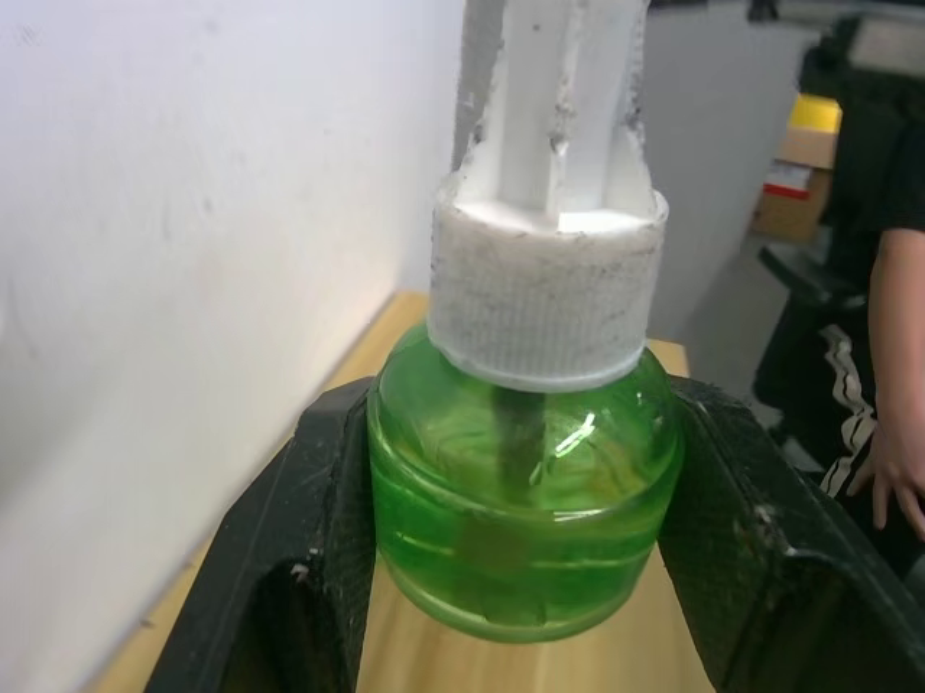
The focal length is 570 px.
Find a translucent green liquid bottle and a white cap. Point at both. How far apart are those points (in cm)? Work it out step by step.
Translucent green liquid bottle: at (522, 501), depth ≈ 6.4 cm
White cap: at (551, 217), depth ≈ 5.5 cm
Difference across the image ≈ 3.0 cm
Depth difference = 6.4 − 5.5 = 0.9 cm
Total distance = √(difference across the image² + depth difference²) = √(3.0² + 0.9²) = 3.1 cm
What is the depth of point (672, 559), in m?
0.08
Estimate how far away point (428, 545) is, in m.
0.07
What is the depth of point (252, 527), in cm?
6.0
